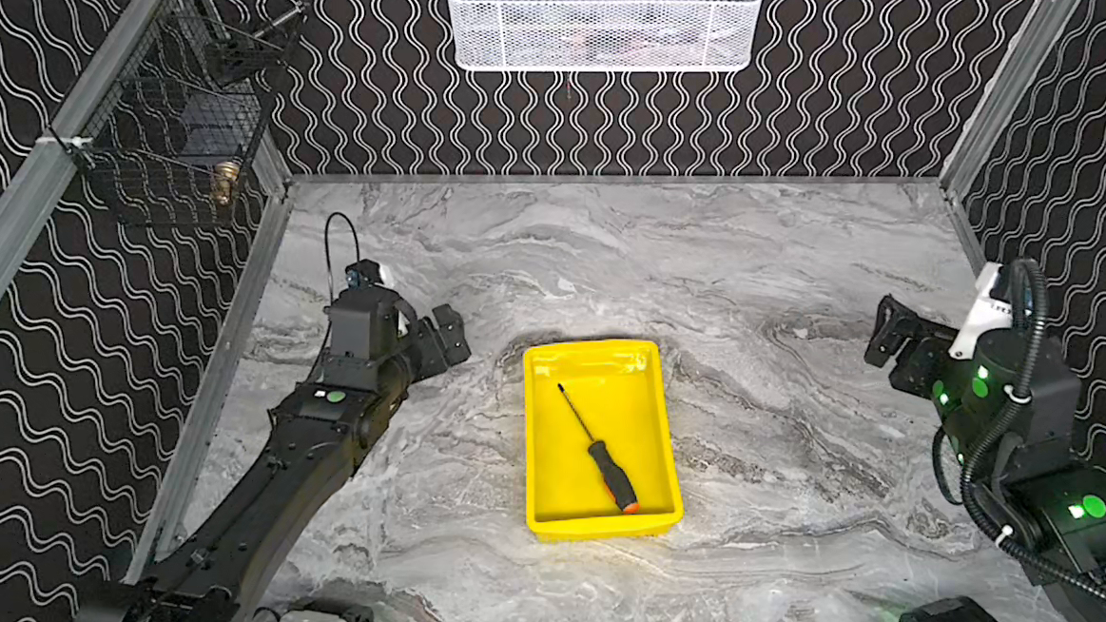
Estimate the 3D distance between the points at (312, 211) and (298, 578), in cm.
59.0
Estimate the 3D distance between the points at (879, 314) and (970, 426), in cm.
16.4
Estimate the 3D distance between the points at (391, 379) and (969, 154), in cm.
101.3
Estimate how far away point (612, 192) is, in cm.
122.0
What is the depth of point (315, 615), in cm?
65.6
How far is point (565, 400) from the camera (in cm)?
95.8
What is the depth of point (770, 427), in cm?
94.7
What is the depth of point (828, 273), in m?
1.11
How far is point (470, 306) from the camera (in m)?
1.07
